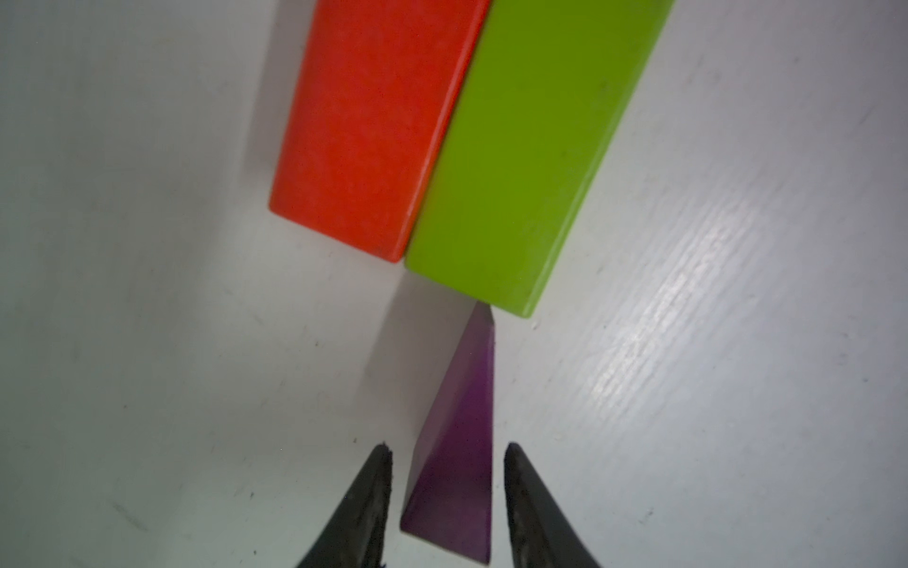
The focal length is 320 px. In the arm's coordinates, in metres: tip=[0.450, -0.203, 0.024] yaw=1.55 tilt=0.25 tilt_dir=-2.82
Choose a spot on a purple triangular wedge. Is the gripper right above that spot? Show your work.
Purple triangular wedge: pixel (449, 501)
Where the gripper would land: (449, 459)
Offset right in the image ~ 0.001 m
Offset up in the image ~ -0.003 m
Image right, in the arm's axes = (cos(yaw), sin(yaw)) = (cos(1.55), sin(1.55)) = (0.021, 1.000)
Image up, in the arm's axes = (-sin(yaw), cos(yaw)) = (-1.000, 0.021)
Move = offset right * image right + offset up * image up = 0.001 * (0.021, 1.000) + (-0.003) * (-1.000, 0.021) = (0.003, 0.001) m
New position = tip + move = (0.450, -0.203) + (0.003, 0.001) = (0.453, -0.202) m
Length of the move = sqrt(0.003**2 + 0.001**2) = 0.003 m
Lined up (within 0.02 m)? 0.003 < 0.02, so yes
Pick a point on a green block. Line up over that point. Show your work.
Green block: pixel (559, 56)
Where the gripper would land: (449, 459)
Offset right in the image ~ 0.021 m
Offset up in the image ~ 0.093 m
Image right, in the arm's axes = (cos(yaw), sin(yaw)) = (cos(1.55), sin(1.55)) = (0.021, 1.000)
Image up, in the arm's axes = (-sin(yaw), cos(yaw)) = (-1.000, 0.021)
Move = offset right * image right + offset up * image up = 0.021 * (0.021, 1.000) + 0.093 * (-1.000, 0.021) = (-0.093, 0.023) m
New position = tip + move = (0.450, -0.203) + (-0.093, 0.023) = (0.357, -0.180) m
Length of the move = sqrt((-0.093)**2 + 0.023**2) = 0.096 m
Lined up before the move (within 0.02 m)? 0.096 >= 0.02, so no
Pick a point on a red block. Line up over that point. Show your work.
Red block: pixel (389, 52)
Where the gripper would land: (449, 459)
Offset right in the image ~ -0.009 m
Offset up in the image ~ 0.095 m
Image right, in the arm's axes = (cos(yaw), sin(yaw)) = (cos(1.55), sin(1.55)) = (0.021, 1.000)
Image up, in the arm's axes = (-sin(yaw), cos(yaw)) = (-1.000, 0.021)
Move = offset right * image right + offset up * image up = -0.009 * (0.021, 1.000) + 0.095 * (-1.000, 0.021) = (-0.095, -0.007) m
New position = tip + move = (0.450, -0.203) + (-0.095, -0.007) = (0.355, -0.210) m
Length of the move = sqrt((-0.095)**2 + (-0.007)**2) = 0.095 m
Lined up before the move (within 0.02 m)? 0.095 >= 0.02, so no
